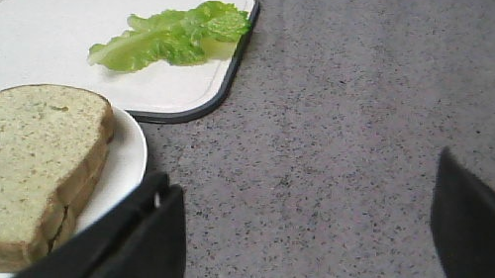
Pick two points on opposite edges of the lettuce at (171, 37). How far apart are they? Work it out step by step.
True size ~ 15.2 cm
Opposite edges: (89, 52), (249, 24)
Apparent size = sqrt((249 - 89)**2 + (52 - 24)**2) = 162 px
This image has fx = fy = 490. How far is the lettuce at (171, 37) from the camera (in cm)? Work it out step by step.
Depth = focal length * true size / apparent size = 490 * 15.2 / 162 = 46.0 cm
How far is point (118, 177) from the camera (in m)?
0.354
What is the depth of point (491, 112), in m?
0.426
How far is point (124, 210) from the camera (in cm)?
9.3
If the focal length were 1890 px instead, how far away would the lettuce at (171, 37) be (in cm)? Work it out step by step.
Depth = focal length * true size / apparent size = 1890 * 15.2 / 162 = 177.3 cm
